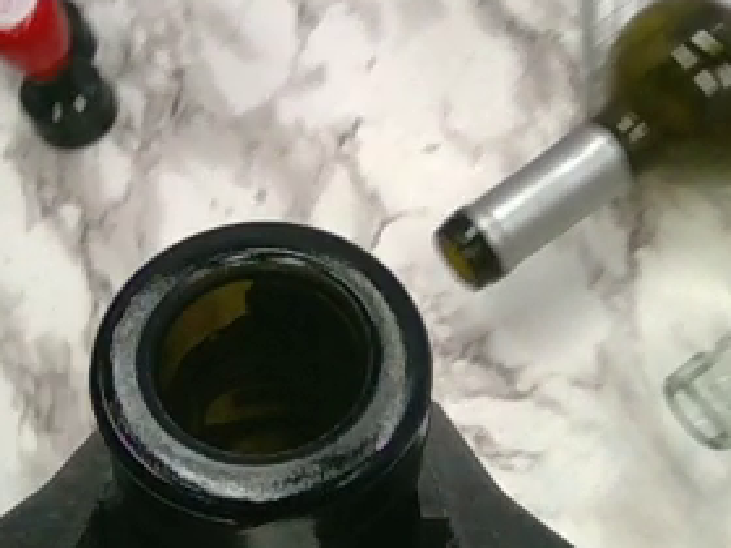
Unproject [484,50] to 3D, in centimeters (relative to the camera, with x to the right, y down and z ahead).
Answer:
(5.2, -9.9, 50.3)

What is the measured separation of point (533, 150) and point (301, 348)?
378 millimetres

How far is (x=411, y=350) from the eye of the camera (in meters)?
0.10

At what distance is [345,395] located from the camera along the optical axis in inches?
4.28

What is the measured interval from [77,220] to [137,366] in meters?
0.41

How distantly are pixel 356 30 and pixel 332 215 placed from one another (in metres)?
0.10

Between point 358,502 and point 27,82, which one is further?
point 27,82

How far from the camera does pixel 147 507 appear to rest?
99mm

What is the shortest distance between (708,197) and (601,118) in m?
0.07

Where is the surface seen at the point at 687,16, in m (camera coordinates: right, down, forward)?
(0.113, -0.090, 0.400)

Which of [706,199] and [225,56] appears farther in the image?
[225,56]

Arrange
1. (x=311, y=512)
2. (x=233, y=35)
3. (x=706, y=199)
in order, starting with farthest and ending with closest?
(x=233, y=35)
(x=706, y=199)
(x=311, y=512)

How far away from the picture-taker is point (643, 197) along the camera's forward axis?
45.5 cm

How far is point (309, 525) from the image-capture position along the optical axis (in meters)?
0.09

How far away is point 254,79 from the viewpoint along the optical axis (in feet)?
1.69

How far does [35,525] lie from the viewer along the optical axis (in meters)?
0.10

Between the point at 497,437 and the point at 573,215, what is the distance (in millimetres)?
85

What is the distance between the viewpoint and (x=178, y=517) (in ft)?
0.32

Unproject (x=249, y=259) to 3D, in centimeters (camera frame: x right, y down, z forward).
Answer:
(-1.0, -0.1, 10.2)

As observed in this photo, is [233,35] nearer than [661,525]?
No

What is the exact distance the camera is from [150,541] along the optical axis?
0.10m

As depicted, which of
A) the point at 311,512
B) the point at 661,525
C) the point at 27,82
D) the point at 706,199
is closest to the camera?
the point at 311,512
